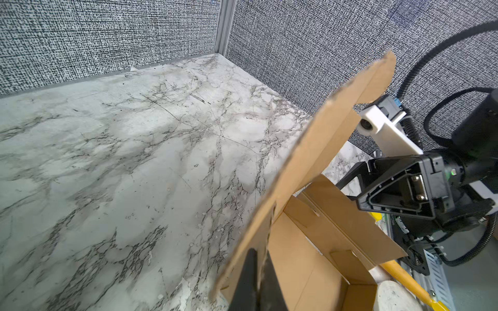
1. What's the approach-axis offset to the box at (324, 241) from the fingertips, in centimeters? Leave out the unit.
14.4
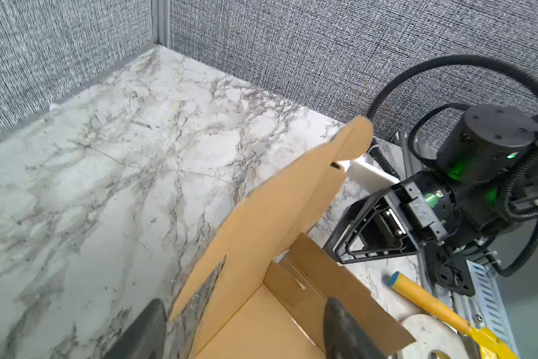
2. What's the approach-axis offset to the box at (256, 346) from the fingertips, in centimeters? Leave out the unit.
11.5
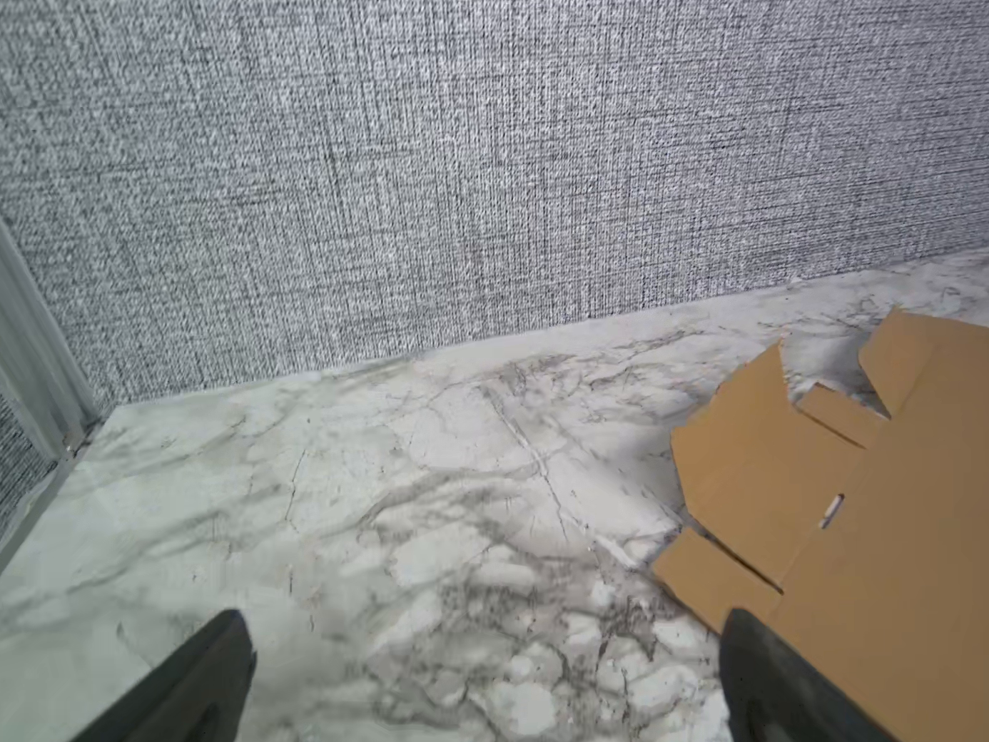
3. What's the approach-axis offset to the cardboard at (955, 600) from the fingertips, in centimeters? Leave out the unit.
10.5
